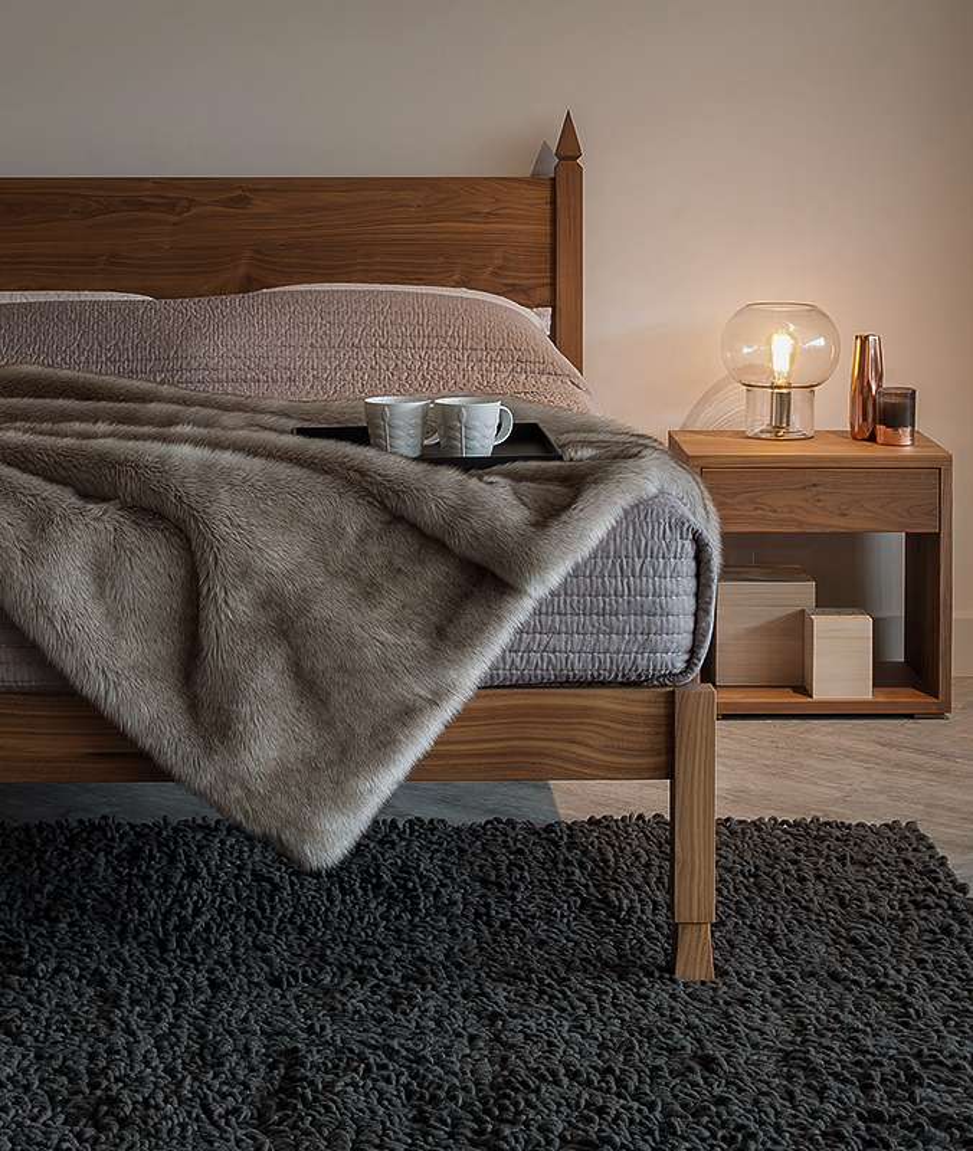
width of the table lamp at x=780, y=364? I need it in meters. Answer: 0.22
Does the copper vase at x=865, y=386 measure wider than 0.09 m across? Answer yes or no. Answer: No
Do you know how wide the wooden block at x=762, y=625 is? I need it in meters. Answer: 0.17
real length of the black tray at x=432, y=452? I need it in meters. Answer: 0.39
Find the true width of the white mug at x=471, y=425. I need it in meters. Answer: 0.08
